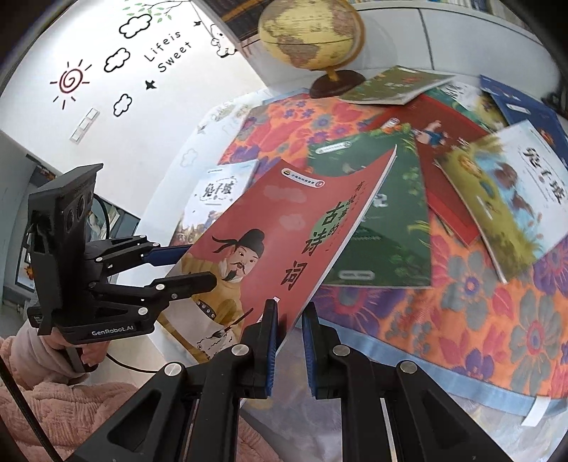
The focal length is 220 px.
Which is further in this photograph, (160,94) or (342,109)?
(160,94)

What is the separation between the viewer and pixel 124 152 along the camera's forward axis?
105.9 cm

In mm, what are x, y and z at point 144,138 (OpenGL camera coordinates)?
(-993, 785, -1139)

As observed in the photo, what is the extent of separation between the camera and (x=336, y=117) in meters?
0.335

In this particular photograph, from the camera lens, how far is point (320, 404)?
192 millimetres

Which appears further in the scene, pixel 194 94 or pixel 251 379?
pixel 194 94

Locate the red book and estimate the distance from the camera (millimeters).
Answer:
(284,227), 198 millimeters

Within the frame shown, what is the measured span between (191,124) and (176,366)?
1.810 metres

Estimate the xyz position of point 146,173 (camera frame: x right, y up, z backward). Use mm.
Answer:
(-975, 538, -1222)

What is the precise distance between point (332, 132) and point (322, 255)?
28.8 centimetres

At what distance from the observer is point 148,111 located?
109.1 cm

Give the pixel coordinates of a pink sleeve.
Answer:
(53, 409)

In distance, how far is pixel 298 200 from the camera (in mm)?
209

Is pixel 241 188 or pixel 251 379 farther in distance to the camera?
pixel 241 188

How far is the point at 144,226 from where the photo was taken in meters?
0.589

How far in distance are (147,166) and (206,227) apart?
128.7cm

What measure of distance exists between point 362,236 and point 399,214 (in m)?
0.051

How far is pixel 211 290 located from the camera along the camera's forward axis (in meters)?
0.176

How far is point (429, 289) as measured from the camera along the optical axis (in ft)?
0.598
